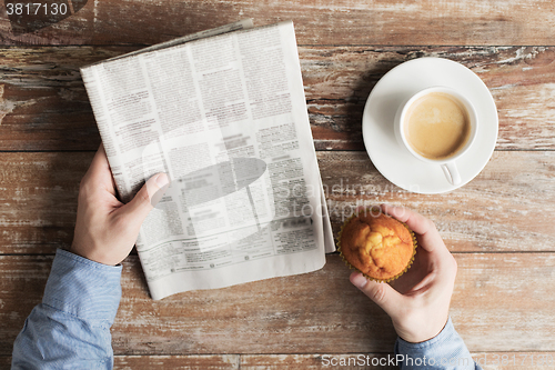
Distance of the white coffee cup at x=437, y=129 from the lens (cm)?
43.6 centimetres

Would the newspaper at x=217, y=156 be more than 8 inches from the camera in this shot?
Yes

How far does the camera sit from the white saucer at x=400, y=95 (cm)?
44.6 centimetres

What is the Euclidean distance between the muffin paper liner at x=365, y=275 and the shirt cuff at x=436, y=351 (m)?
0.133 metres

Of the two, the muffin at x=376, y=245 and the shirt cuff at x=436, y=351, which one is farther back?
The shirt cuff

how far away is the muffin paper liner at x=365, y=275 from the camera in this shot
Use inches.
16.3 inches

